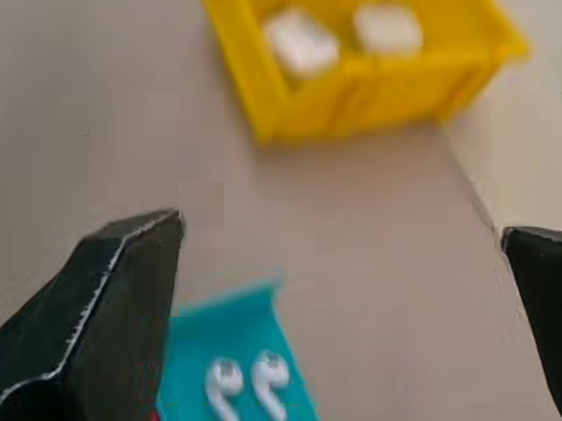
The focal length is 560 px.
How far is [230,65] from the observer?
1.076 feet

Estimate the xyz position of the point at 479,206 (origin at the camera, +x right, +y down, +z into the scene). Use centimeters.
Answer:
(13.2, -0.3, 36.7)

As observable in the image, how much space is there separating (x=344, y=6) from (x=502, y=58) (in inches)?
4.48

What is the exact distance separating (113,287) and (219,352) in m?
0.199

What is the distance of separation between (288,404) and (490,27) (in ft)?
0.888

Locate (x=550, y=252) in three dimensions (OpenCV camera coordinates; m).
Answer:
(0.041, 0.006, 0.083)

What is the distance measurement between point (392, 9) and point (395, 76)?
126 millimetres

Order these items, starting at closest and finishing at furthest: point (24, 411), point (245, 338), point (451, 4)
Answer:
point (24, 411) → point (245, 338) → point (451, 4)

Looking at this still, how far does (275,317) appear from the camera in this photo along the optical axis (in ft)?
0.901

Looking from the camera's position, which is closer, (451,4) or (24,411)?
(24,411)

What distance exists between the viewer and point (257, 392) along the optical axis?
25.6 centimetres

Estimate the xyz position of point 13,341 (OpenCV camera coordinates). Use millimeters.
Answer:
(-29, 14, 61)

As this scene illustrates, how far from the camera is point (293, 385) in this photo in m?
0.263

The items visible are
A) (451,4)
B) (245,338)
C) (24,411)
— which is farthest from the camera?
(451,4)

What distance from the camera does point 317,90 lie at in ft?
0.926

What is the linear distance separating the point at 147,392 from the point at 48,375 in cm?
2.4

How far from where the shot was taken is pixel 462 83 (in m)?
0.337

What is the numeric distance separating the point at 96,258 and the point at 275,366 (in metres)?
0.203

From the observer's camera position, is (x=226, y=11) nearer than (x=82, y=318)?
No

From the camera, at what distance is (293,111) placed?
0.298 metres

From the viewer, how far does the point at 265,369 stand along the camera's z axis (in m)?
0.260

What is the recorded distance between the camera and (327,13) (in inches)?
14.76

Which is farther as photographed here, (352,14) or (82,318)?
(352,14)
